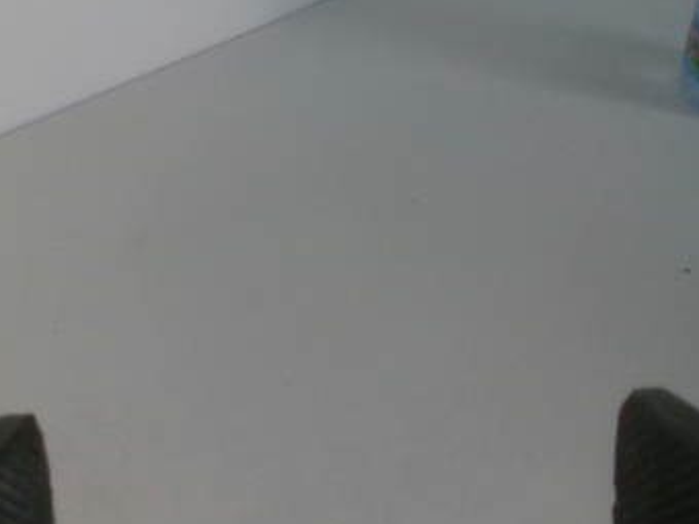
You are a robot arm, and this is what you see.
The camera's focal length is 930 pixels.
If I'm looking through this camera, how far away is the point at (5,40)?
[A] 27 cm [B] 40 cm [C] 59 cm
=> C
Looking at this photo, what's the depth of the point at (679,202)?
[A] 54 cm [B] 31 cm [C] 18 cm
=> A
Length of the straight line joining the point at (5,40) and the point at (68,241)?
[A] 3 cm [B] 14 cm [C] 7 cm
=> B
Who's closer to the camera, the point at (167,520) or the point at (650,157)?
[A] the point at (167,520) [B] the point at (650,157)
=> A
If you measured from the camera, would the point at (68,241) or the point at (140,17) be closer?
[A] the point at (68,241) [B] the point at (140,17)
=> A
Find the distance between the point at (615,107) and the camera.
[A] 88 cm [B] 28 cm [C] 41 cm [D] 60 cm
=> D
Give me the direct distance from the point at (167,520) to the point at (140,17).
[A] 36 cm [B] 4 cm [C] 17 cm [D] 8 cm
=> A
